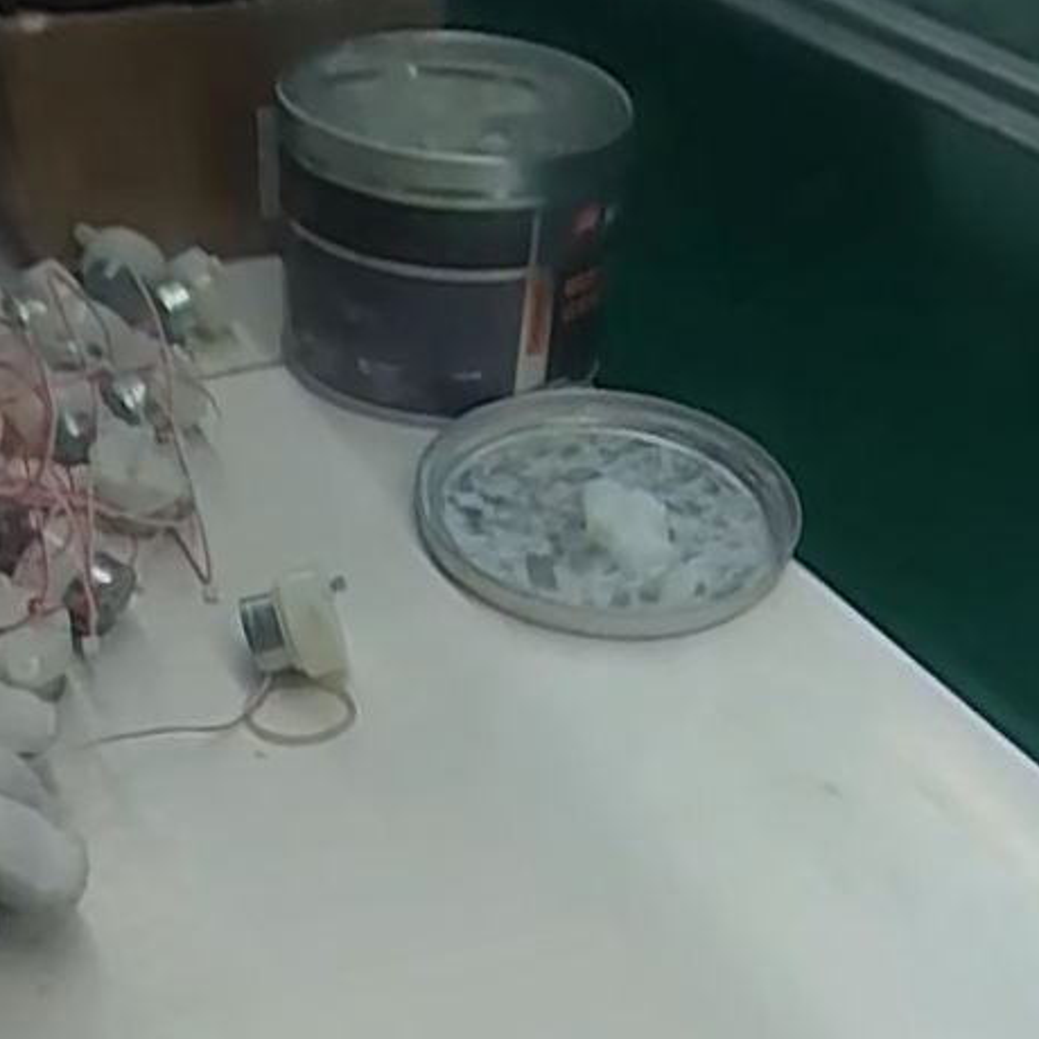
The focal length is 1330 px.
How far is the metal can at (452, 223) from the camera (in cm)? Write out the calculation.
Opposite edges: (447, 28), (447, 418)
True size ≈ 15.6 cm
Size in the image = 418 - 28 = 390 px
Depth = focal length · true size / size in the image = 1330 · 15.6 / 390 = 53.2 cm
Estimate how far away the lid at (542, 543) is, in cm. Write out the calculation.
Opposite edges: (414, 487), (800, 536)
True size ≈ 13.9 cm
Size in the image = √((800 - 414)² + (536 - 487)²) = 389 px
Depth = focal length · true size / size in the image = 1330 · 13.9 / 389 = 47.5 cm
